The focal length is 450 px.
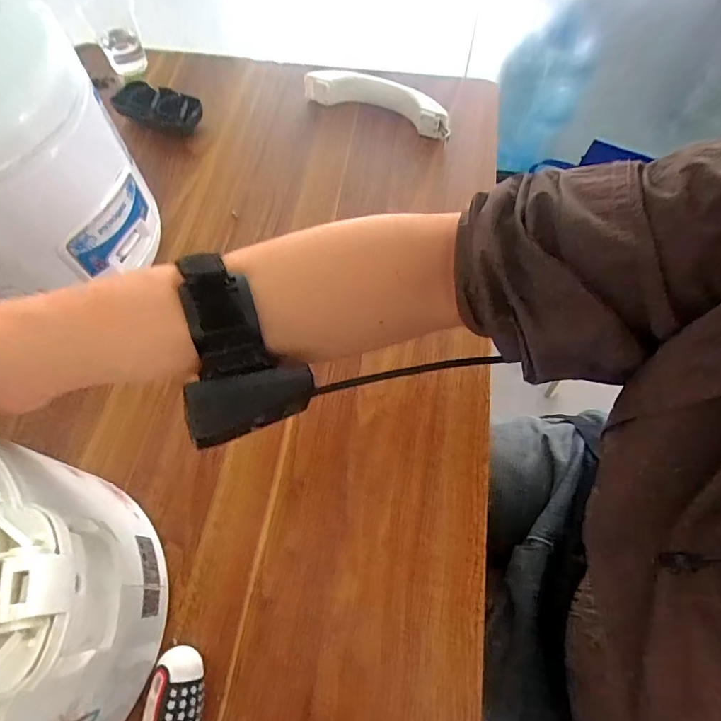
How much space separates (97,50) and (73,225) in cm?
45.1

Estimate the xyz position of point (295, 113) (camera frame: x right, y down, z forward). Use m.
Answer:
(-0.092, -0.350, 0.642)

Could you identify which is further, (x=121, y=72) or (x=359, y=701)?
(x=121, y=72)

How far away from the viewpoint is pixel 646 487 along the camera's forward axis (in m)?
0.264

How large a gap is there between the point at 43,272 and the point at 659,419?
1.459 feet

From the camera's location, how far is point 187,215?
1.693 ft

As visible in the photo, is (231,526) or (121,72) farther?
(121,72)

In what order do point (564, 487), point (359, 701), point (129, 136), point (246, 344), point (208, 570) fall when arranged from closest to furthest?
point (246, 344) < point (359, 701) < point (208, 570) < point (564, 487) < point (129, 136)

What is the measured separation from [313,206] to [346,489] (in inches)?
15.00

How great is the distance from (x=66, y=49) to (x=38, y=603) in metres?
0.369

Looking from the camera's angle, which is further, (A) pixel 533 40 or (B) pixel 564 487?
(A) pixel 533 40

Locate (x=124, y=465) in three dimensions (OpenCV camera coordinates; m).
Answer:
(-0.197, 0.088, 0.380)

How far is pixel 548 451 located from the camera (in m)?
0.469

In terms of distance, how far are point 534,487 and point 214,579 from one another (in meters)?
0.308

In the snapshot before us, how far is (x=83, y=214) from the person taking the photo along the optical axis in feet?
1.173

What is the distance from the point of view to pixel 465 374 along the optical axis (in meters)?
0.416

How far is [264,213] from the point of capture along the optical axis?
0.527m

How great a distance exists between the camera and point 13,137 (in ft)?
0.990

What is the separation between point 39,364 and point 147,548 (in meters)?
0.151

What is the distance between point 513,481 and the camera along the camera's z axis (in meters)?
0.459

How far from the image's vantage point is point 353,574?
0.347m

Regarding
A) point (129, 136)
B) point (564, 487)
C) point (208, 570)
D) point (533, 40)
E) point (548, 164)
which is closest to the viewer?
point (208, 570)

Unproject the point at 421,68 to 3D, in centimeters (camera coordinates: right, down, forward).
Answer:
(20.0, -95.6, 147.7)
